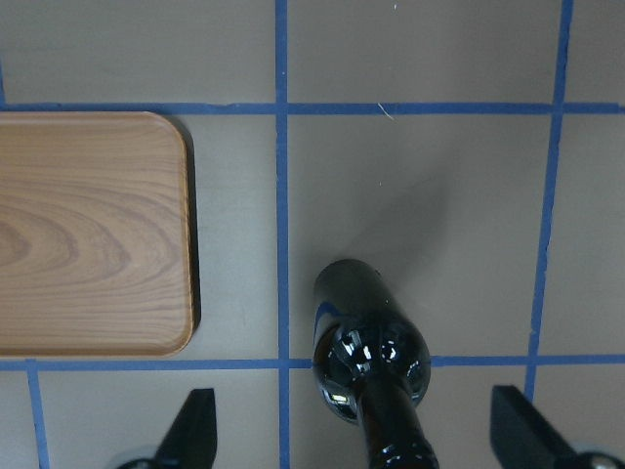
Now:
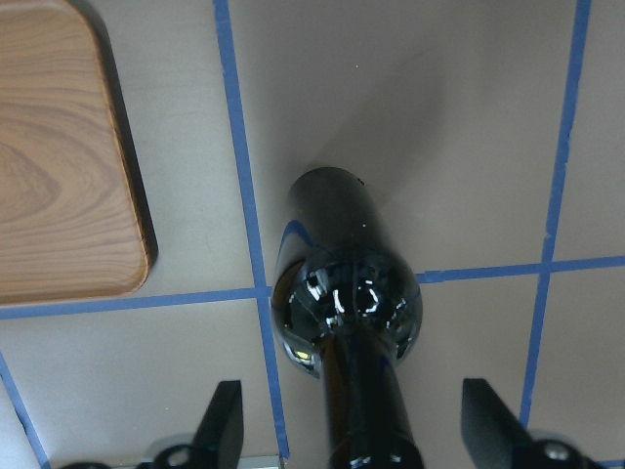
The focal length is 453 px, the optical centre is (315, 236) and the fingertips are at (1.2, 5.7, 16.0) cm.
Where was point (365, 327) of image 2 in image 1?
[389, 371]
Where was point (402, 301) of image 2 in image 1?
[416, 362]
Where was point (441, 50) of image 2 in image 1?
[445, 177]
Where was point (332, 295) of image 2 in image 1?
[362, 350]
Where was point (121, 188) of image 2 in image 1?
[181, 263]
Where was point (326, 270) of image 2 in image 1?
[358, 331]
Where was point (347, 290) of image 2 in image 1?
[374, 346]
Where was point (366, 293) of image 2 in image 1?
[389, 349]
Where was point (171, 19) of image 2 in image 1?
[243, 139]
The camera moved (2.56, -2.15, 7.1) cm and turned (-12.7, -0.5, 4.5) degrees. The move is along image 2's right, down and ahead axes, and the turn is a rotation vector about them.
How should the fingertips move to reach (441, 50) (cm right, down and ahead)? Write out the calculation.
Same point in image 1: (445, 177)
Lens distortion: small
With the camera's turn undone = (445, 177) rotated by (12.7, 0.5, -4.5) degrees = (448, 59)
Parallax in y = 59 − 50 = 9 px, too small to triangulate
Depth ≈ 31.2 cm
Right of the camera = (x − centre x) × depth / focal length = (441 − 315) × 31.2 / 453 = 8.7 cm
Down from the camera = (y − centre y) × depth / focal length = (50 − 236) × 31.2 / 453 = -12.8 cm
Offset = (right, down, depth) − fingertips = (8.7, -12.8, 31.2) − (1.2, 5.7, 16.0) = (7.5, -18.5, 15.2) cm
Between the fingers? no
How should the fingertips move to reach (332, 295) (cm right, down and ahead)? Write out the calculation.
Same point in image 1: (362, 350)
Lens distortion: small
With the camera's turn undone = (362, 350) rotated by (12.7, 0.5, -4.5) degrees = (369, 243)
Parallax in y = 243 − 295 = -52 px
Pixels from centre = 243 − 236 = 7 px
Depth = (focal length × move down − pixels from centre × move ahead) / parallax = (453 × (-2.15) − 7 × 7.1) / (-52) = (-973.95 − 49.7) / (-52) = -1023.65 / (-52) = 19.7 cm
Right of the camera = (x − centre x) × depth / focal length = (332 − 315) × 19.7 / 453 = 0.7 cm
Down from the camera = (y − centre y) × depth / focal length = (295 − 236) × 19.7 / 453 = 2.6 cm
Offset = (right, down, depth) − fingertips = (0.7, 2.6, 19.7) − (1.2, 5.7, 16.0) = (-0.5, -3.1, 3.7) cm
Between the fingers? no
